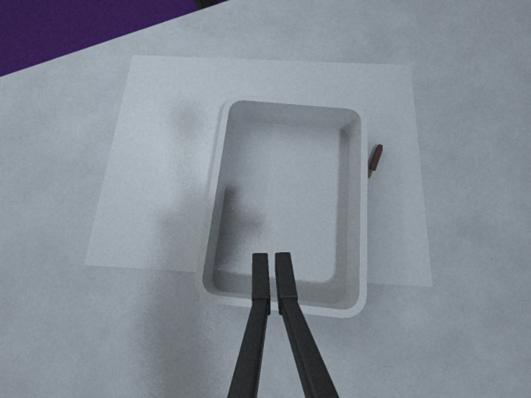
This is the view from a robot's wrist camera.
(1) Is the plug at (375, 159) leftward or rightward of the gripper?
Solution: Right
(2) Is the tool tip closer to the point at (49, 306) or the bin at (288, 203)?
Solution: The bin at (288, 203)
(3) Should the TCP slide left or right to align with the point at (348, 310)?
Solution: Right
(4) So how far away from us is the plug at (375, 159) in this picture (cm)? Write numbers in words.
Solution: Thirty-six centimetres
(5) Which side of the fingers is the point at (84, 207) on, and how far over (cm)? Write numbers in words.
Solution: Left twenty-four centimetres
